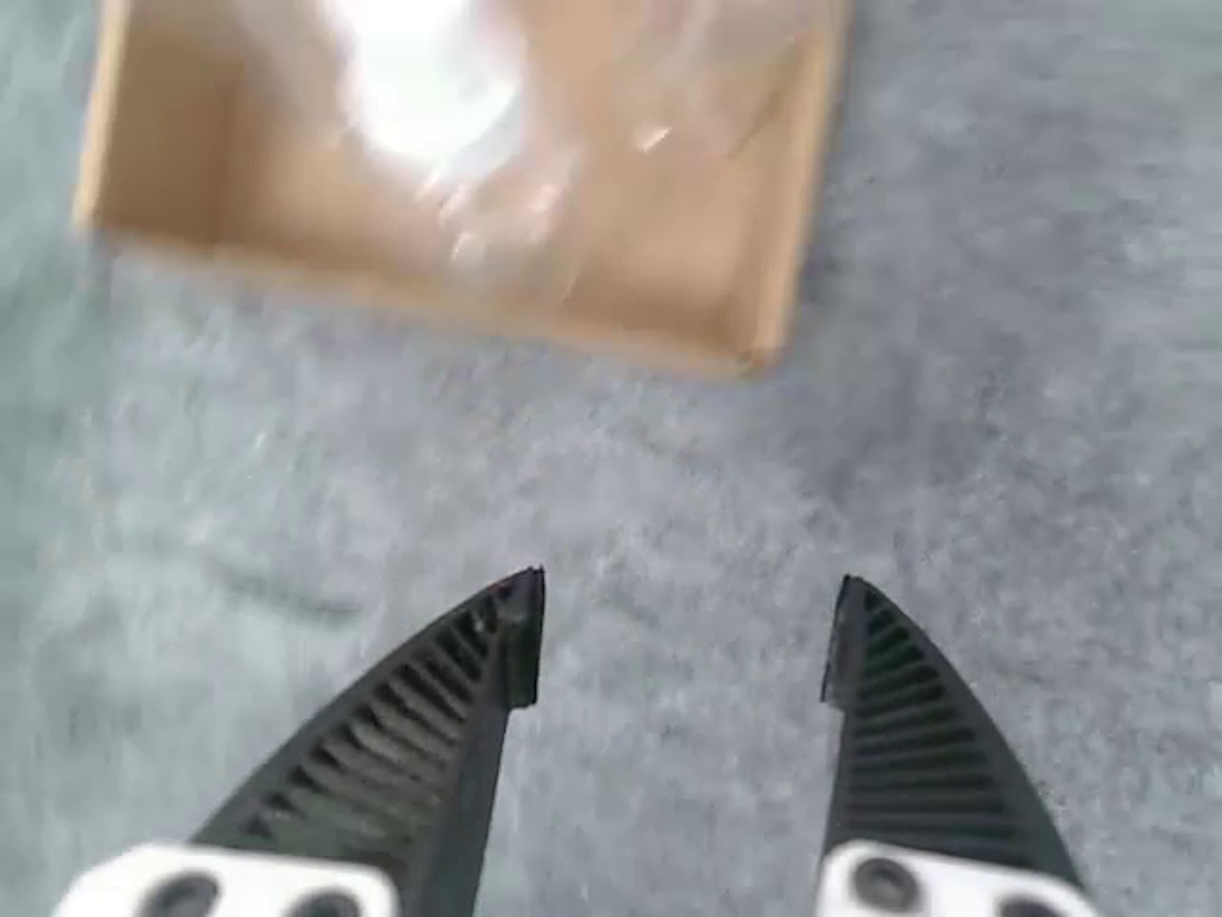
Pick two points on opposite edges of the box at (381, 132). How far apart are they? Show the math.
Actual span ~ 17.1 cm
Edge pixels: (92, 93), (816, 191)
Span in the image = sqrt((816 - 92)**2 + (191 - 93)**2) = 731 px
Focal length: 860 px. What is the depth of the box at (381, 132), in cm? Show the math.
Depth = focal length * actual span / span in the image = 860 * 17.1 / 731 = 20.1 cm
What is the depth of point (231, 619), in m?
0.235
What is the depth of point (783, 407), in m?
0.237
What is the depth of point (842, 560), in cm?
23.7
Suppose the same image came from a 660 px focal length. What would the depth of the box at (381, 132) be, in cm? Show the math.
Depth = focal length * actual span / span in the image = 660 * 17.1 / 731 = 15.4 cm
